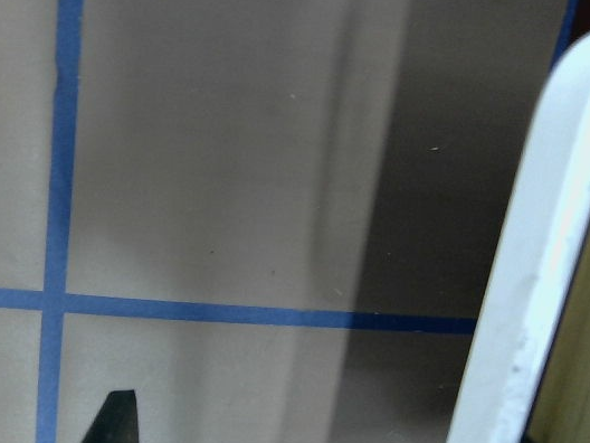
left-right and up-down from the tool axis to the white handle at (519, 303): 0.049 metres right, 0.032 metres up
